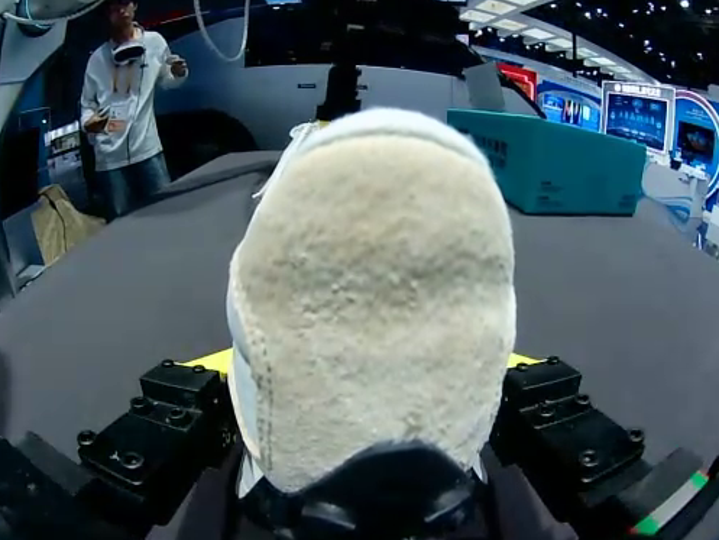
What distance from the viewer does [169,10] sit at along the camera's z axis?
1.820 m

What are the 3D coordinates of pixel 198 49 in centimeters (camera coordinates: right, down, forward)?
(-139.8, -183.3, 185.1)

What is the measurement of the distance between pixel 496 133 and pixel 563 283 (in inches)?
12.61

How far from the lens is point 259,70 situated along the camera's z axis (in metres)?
2.019

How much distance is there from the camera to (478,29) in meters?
4.073

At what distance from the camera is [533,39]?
13.125 feet

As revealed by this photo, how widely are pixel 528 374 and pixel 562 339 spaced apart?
0.422 feet

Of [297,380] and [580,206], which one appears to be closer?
[297,380]

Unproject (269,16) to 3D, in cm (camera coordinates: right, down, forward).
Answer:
(-77.5, -210.7, 185.0)

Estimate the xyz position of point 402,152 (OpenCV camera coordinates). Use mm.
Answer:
(7, -20, 49)

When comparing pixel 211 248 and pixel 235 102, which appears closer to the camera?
pixel 211 248

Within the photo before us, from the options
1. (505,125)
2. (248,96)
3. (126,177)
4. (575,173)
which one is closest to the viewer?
(575,173)

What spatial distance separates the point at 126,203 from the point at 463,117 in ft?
4.584

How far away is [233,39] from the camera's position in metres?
1.881

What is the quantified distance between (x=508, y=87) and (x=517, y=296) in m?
2.975

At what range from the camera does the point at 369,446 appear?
51 mm

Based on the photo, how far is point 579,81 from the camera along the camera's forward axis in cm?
409.9

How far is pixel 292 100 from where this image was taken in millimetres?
2167

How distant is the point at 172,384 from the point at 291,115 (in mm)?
2555

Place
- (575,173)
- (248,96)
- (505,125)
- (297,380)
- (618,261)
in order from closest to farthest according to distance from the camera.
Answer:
(297,380) → (618,261) → (575,173) → (505,125) → (248,96)

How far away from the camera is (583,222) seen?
37.1cm

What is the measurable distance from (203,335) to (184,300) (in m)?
0.047

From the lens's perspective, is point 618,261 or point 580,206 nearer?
point 618,261
